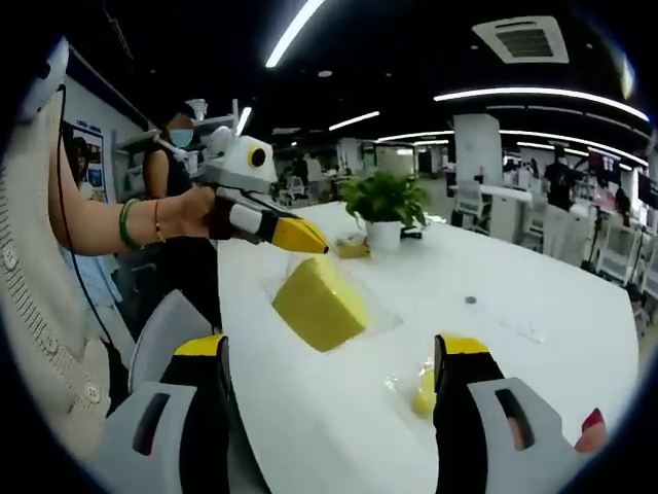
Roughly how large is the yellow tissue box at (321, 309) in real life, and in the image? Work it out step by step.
Actual span ≈ 8.3 cm
Opposite edges: (293, 272), (345, 340)
Apparent span = √((345 − 293)² + (340 − 272)²) = 86 px
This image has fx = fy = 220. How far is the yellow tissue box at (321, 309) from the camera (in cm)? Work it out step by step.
Distance = focal length × actual span / apparent span = 220 × 8.3 / 86 = 21.2 cm
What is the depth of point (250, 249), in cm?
105.0
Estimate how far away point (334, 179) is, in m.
5.495
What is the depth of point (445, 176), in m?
4.993
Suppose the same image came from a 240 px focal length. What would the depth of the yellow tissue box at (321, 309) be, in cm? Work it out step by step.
Distance = focal length × actual span / apparent span = 240 × 8.3 / 86 = 23.2 cm
